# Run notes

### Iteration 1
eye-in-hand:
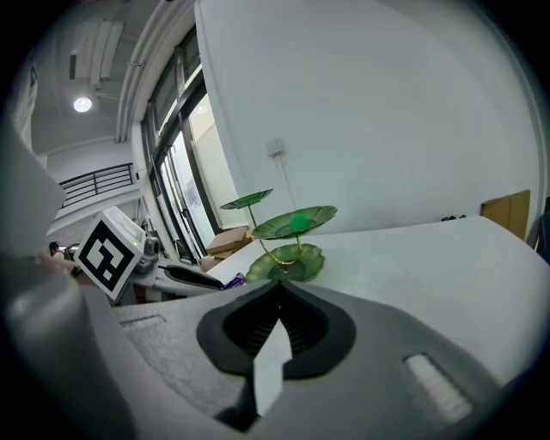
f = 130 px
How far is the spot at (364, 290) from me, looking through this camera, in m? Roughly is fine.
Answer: 0.23 m
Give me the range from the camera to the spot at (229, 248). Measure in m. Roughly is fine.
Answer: 0.82 m
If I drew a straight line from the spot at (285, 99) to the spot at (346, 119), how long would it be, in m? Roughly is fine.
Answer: 0.34 m
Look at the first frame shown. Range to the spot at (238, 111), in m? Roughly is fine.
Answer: 0.69 m

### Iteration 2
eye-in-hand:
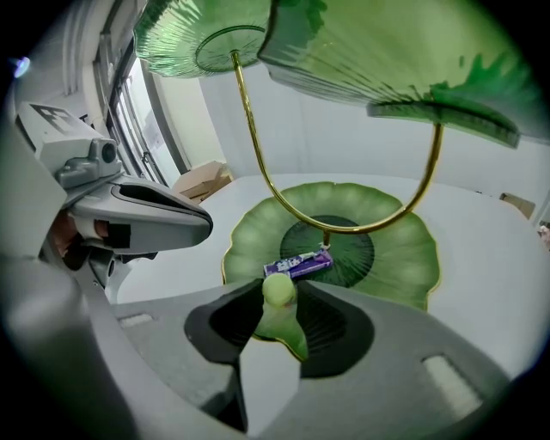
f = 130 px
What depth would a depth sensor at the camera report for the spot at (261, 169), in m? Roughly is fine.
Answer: 0.14 m
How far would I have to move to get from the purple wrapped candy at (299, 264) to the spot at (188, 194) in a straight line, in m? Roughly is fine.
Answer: 0.58 m
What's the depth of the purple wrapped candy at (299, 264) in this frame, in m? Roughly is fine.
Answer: 0.13 m
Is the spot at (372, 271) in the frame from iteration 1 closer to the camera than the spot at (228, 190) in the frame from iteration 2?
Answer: yes
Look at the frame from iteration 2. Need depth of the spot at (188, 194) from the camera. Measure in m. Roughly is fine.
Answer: 0.51 m
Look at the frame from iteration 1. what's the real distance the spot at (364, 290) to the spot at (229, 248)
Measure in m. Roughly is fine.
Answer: 0.78 m
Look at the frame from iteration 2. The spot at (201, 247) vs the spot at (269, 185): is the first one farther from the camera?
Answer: yes
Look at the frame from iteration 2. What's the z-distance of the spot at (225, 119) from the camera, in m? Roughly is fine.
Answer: 0.45 m
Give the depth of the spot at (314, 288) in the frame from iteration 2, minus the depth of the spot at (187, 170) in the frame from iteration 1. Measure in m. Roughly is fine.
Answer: -1.64 m
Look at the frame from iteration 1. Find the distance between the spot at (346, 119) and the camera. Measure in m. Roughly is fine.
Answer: 0.46 m
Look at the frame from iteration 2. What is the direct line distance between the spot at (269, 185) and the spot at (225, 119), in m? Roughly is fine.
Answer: 0.51 m
